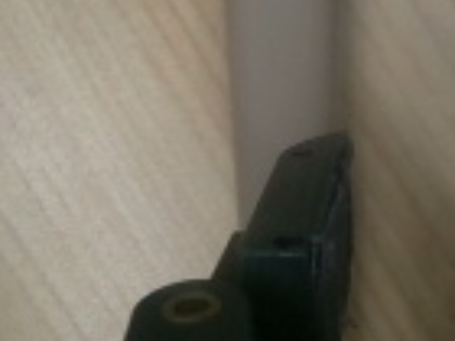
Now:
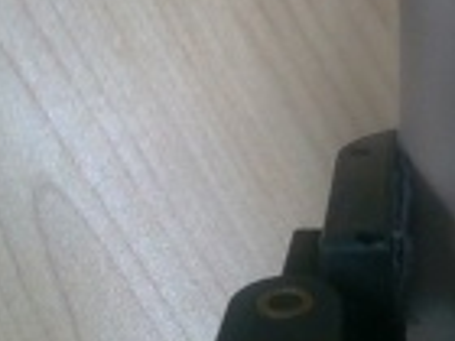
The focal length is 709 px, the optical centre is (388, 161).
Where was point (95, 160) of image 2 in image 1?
[9, 194]
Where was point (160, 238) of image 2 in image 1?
[73, 268]
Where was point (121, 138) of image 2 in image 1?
[34, 172]
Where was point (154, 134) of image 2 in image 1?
[66, 168]
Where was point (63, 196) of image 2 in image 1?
out of view
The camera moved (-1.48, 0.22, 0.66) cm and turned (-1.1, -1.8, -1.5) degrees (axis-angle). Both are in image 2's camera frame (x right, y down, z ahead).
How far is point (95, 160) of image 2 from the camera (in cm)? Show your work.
Match in image 1: (9, 194)
Lens distortion: small
With the camera's turn undone = (9, 194) rotated by (1.1, 1.8, 1.5) degrees = (37, 170)
Shift in x = 37 - 95 = -58 px
Pixels from centre = 37 - 388 = -351 px
Depth = (focal length * move right - pixels from centre * move ahead) / shift = (709 * (-1.48) - (-351) * 0.66) / (-58) = (-1049.32 - (-231.66)) / (-58) = -817.66 / (-58) = 14.1 cm
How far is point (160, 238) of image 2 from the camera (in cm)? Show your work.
Match in image 1: (73, 268)
Lens distortion: small
With the camera's turn undone = (73, 268) rotated by (1.1, 1.8, 1.5) degrees = (98, 245)
Shift in x = 98 - 160 = -62 px
Pixels from centre = 98 - 388 = -290 px
Depth = (focal length * move right - pixels from centre * move ahead) / shift = (709 * (-1.48) - (-290) * 0.66) / (-62) = (-1049.32 - (-191.4)) / (-62) = -857.92 / (-62) = 13.8 cm
